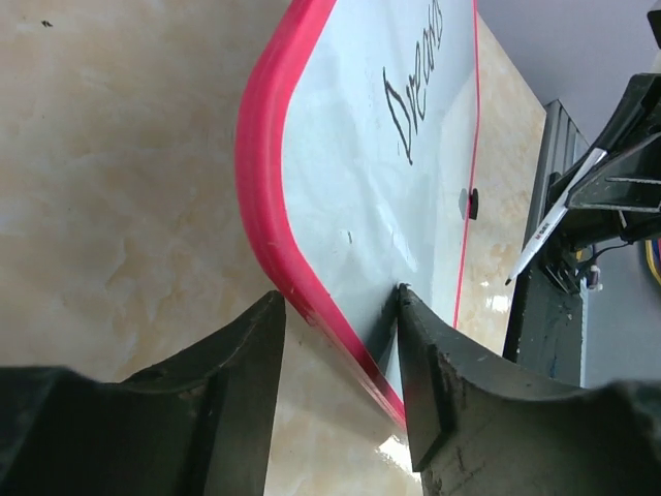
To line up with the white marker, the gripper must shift right.
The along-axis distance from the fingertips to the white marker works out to 14.4 cm.
